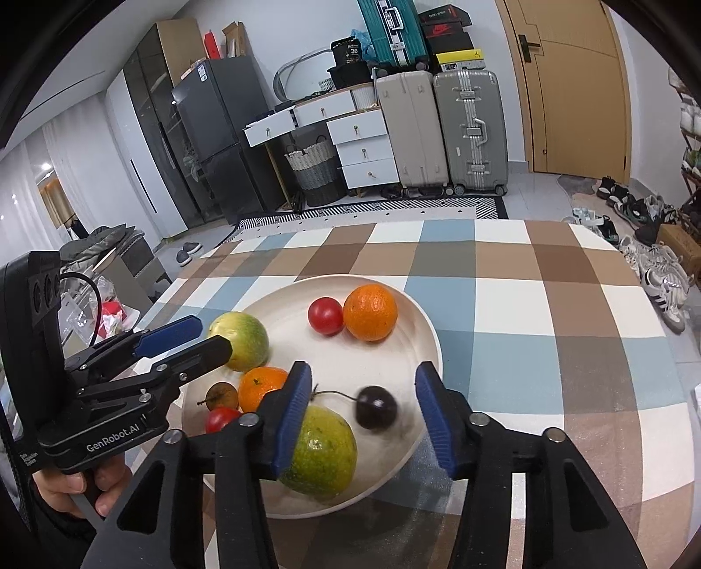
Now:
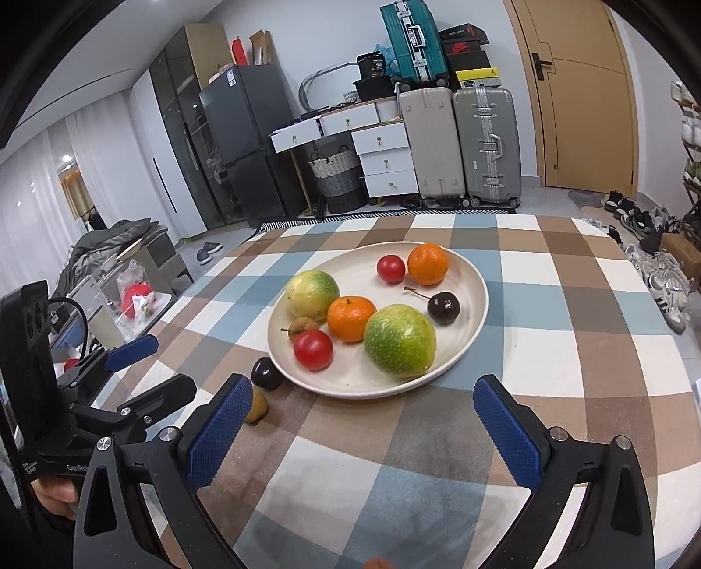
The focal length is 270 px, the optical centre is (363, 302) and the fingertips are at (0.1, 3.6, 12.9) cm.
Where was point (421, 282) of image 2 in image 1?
[361, 338]
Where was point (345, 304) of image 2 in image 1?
[253, 384]
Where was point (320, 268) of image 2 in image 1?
[249, 310]
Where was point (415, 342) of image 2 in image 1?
[330, 462]
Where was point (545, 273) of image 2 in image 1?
[534, 313]
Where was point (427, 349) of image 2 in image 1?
[346, 469]
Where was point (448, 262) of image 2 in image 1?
[397, 311]
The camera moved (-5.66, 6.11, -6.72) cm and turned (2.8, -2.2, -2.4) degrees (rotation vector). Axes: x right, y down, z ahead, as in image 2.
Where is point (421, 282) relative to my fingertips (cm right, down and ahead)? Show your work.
Same point in image 1: (361, 338)
Lens distortion: small
Without the rotation = (361, 338) rotated by (-2.8, 2.2, 2.4) degrees = (370, 352)
Shift in y = 352 - 282 = 70 px
Pixels from centre = 352 - 302 = 50 px
Depth = (focal length * move down - pixels from centre * move ahead) / shift = (270 * 6.11 - 50 * (-6.72)) / 70 = (1649.7 - (-336)) / 70 = 1985.7 / 70 = 28.4 cm
Right of the camera = (x - centre x) * depth / focal length = (421 - 363) * 28.4 / 270 = 6.1 cm
Down from the camera = (y - centre y) * depth / focal length = (282 - 302) * 28.4 / 270 = -2.1 cm
Offset = (right, down, depth) - fingertips = (6.1, -2.1, 28.4) - (0.1, 3.6, 12.9) = (6.0, -5.7, 15.5) cm
Between the fingers? no
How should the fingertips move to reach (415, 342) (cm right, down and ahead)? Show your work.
Same point in image 1: (330, 462)
Lens distortion: too large to triangulate
Depth by eye ~ 17.8 cm
Right of the camera = (x - centre x) * depth / focal length = (415 - 363) * 17.8 / 270 = 3.4 cm
Down from the camera = (y - centre y) * depth / focal length = (342 - 302) * 17.8 / 270 = 2.6 cm
Offset = (right, down, depth) - fingertips = (3.4, 2.6, 17.8) - (0.1, 3.6, 12.9) = (3.3, -1.0, 4.9) cm
Between the fingers? no
